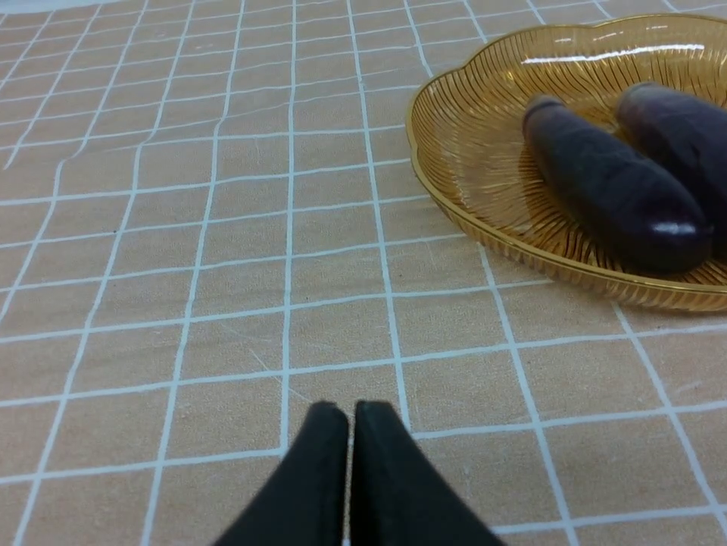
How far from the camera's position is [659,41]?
0.41 meters

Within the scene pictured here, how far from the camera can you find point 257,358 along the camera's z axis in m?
0.29

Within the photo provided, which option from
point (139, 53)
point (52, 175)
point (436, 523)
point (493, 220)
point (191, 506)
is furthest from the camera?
point (139, 53)

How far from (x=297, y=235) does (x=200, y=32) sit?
305mm

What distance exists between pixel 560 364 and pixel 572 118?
0.14 meters

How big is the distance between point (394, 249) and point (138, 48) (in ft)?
1.14

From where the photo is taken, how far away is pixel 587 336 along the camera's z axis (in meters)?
0.29

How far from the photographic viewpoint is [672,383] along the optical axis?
0.874 ft

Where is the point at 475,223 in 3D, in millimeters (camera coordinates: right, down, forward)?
(49, -22, 301)

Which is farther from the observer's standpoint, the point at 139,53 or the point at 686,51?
the point at 139,53

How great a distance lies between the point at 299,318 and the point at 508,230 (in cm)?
11.3

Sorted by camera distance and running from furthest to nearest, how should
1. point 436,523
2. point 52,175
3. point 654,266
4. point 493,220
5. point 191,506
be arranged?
point 52,175, point 493,220, point 654,266, point 191,506, point 436,523

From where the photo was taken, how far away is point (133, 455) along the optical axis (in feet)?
0.86

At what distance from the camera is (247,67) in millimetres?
519

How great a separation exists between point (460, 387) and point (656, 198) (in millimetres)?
114

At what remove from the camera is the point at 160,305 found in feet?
1.07

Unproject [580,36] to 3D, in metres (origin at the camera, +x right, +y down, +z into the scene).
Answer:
(0.127, -0.139, 0.412)

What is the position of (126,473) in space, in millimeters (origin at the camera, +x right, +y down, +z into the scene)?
(-90, 76, 256)

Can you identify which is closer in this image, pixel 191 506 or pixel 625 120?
pixel 191 506

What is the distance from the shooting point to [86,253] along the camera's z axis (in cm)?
36.1

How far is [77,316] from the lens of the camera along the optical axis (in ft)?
1.06

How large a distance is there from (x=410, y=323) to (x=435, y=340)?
14 millimetres

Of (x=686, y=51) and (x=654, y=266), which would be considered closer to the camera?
(x=654, y=266)
